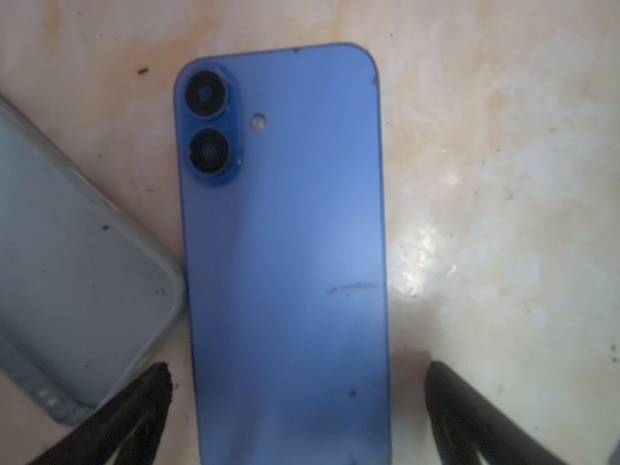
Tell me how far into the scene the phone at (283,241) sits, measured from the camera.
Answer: The depth is 0.09 m.
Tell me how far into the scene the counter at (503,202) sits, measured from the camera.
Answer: The depth is 0.09 m.
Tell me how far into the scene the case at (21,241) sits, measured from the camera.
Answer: The depth is 0.10 m.
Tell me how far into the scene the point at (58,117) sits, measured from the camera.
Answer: The depth is 0.10 m.
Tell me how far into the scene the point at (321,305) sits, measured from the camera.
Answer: The depth is 0.09 m.
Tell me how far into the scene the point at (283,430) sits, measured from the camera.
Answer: The depth is 0.10 m.
